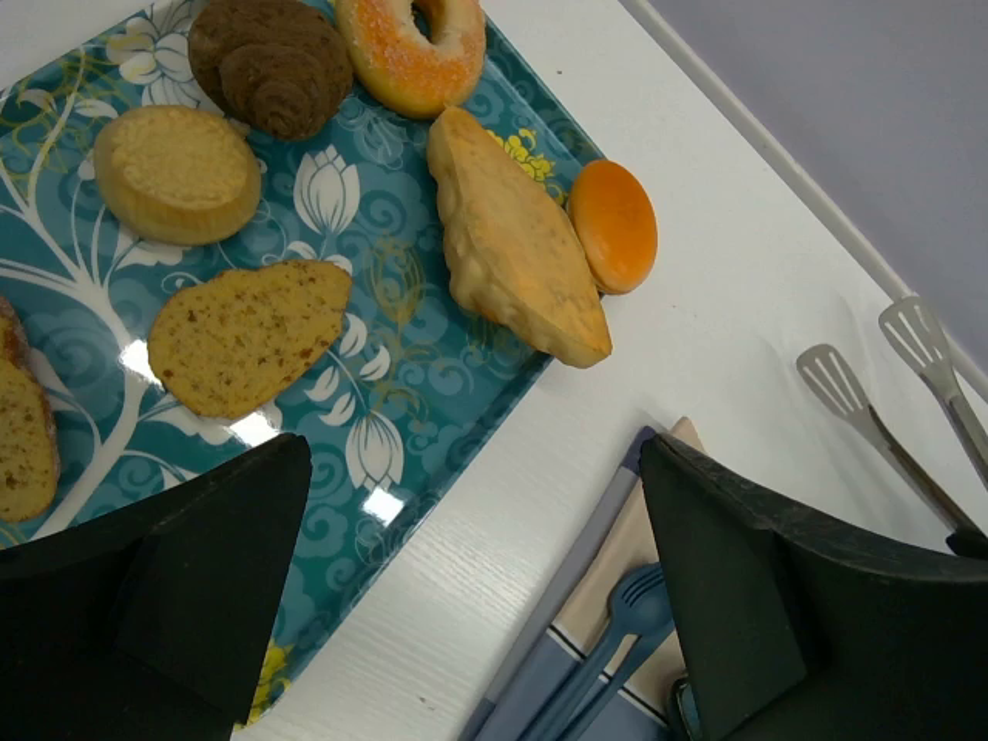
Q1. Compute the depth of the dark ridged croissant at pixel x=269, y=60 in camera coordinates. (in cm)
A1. 25.4

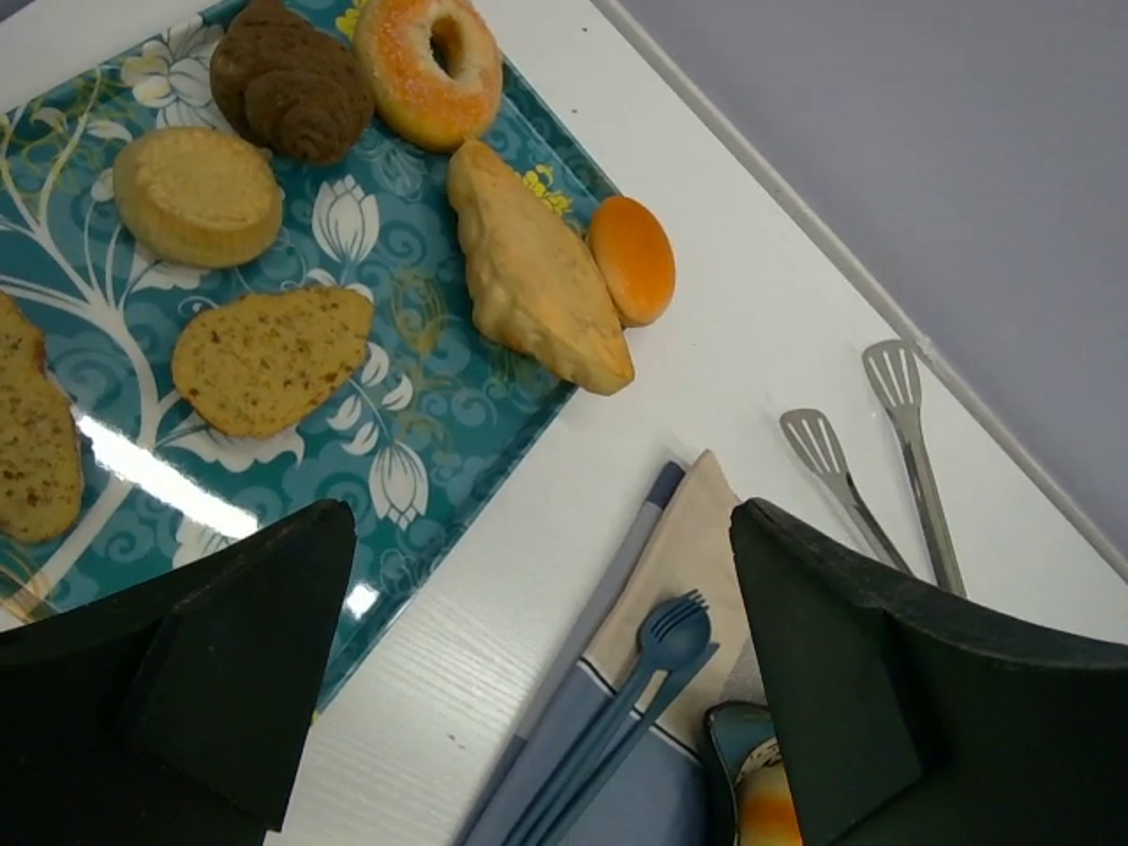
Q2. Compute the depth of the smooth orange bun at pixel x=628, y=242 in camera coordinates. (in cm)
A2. 40.0

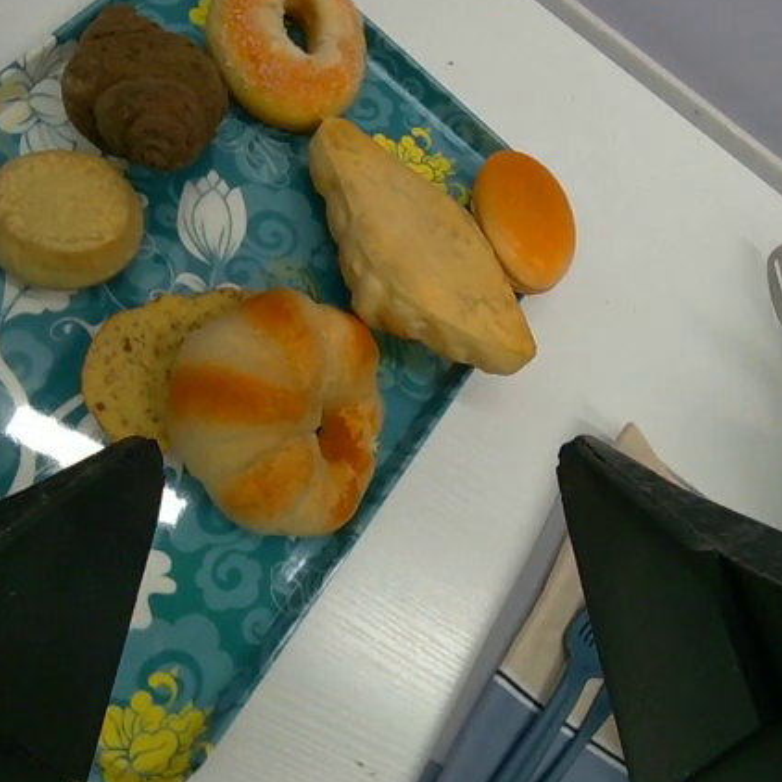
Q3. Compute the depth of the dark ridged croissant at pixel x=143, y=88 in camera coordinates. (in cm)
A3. 30.3

